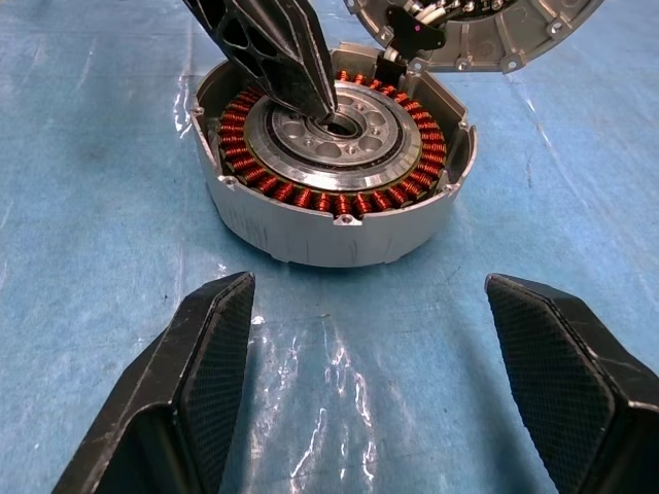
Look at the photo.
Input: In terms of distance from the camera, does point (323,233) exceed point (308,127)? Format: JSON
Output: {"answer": false}
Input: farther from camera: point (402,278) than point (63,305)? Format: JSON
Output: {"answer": true}
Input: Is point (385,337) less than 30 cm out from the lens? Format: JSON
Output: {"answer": true}
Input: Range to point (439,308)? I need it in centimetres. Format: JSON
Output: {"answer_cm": 13.1}
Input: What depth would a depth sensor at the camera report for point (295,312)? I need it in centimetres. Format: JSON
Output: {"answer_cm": 12.3}
